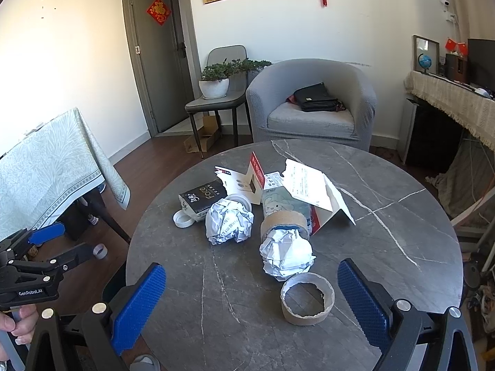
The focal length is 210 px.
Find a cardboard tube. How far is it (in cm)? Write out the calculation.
Pixel: (282, 217)
Endpoints: (260, 226), (307, 224)
Span in the image = √((307 - 260)² + (226 - 224)²) = 47 px
Actual span ≈ 4.7 cm
Distance from the camera = focal length × actual span / span in the image = 210 × 4.7 / 47 = 21.0 cm
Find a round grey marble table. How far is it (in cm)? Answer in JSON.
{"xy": [372, 244], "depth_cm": 21.9}
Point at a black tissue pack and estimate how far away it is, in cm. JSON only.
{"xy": [203, 195], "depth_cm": 28.0}
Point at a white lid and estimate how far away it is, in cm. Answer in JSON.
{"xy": [183, 217], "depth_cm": 28.7}
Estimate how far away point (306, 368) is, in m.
0.129
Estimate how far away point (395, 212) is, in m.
0.251
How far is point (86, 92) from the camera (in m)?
1.317
